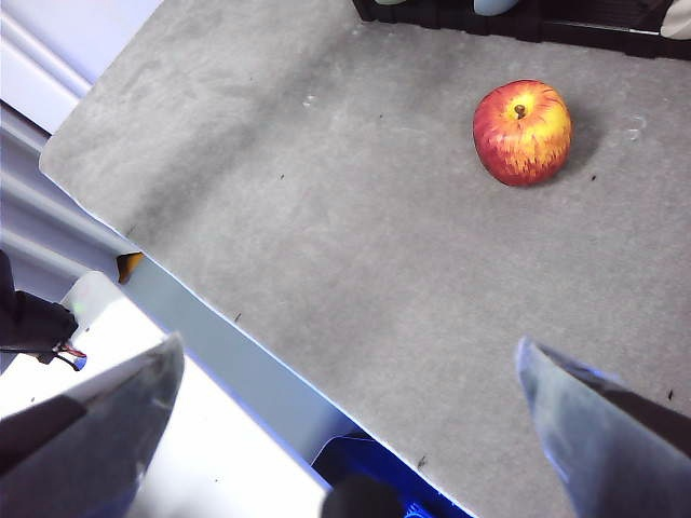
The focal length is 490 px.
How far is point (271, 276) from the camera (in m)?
0.469
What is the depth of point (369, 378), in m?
0.384
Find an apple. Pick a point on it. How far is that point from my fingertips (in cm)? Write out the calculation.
Where the fingertips would meet: at (353, 351), depth ~ 13.4 cm
Apple: at (522, 121), depth ~ 35.3 cm
Ahead = object depth - fingertip depth = 35.3 - 13.4 = 21.9 cm
Right of the fingertips ~ 12.1 cm
Down from the fingertips ~ -12.4 cm
Total distance = sqrt(ahead**2 + right**2 + down**2) = sqrt(21.9**2 + 12.1**2 + (-12.4)**2) = 27.9 cm
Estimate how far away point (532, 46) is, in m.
0.455
